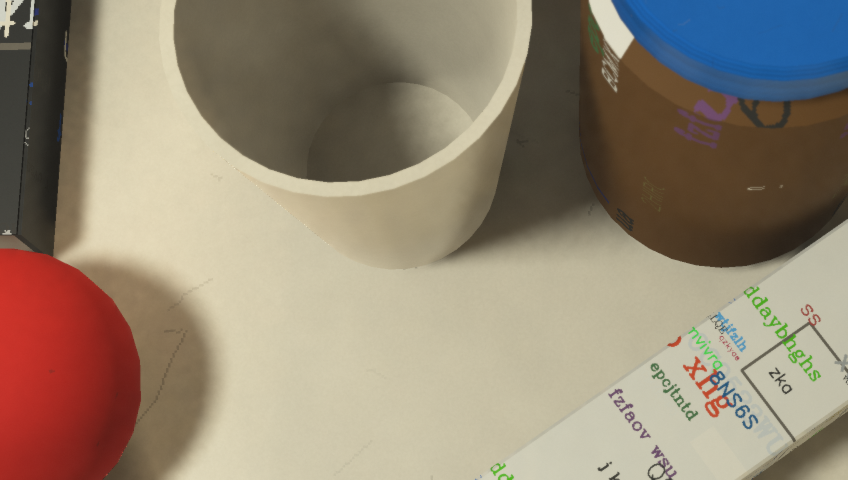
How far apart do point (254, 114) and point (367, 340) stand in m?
0.072

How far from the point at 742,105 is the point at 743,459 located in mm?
98

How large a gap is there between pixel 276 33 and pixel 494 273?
0.088 metres

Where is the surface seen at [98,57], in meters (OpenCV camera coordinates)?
(-0.091, -0.051, 0.457)

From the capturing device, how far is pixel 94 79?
0.456 metres

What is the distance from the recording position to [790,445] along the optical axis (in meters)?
0.377

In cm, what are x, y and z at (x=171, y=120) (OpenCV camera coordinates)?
(-6.9, -3.3, 45.0)

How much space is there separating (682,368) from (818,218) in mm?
54

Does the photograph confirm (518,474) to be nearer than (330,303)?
Yes

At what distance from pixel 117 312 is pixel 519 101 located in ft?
0.400

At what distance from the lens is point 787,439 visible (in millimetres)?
373

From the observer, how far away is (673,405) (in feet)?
1.238

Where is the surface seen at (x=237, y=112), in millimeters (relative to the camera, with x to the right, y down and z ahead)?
(-43, -29, 379)

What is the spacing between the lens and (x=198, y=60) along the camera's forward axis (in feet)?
1.163

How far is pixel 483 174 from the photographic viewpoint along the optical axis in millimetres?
371

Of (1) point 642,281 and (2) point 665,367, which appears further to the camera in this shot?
(1) point 642,281

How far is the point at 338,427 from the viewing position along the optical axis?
425 millimetres

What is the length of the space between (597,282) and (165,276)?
0.115 metres

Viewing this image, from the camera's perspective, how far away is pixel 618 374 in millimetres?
422

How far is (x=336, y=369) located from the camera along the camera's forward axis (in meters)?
0.429

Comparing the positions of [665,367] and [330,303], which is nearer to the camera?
[665,367]
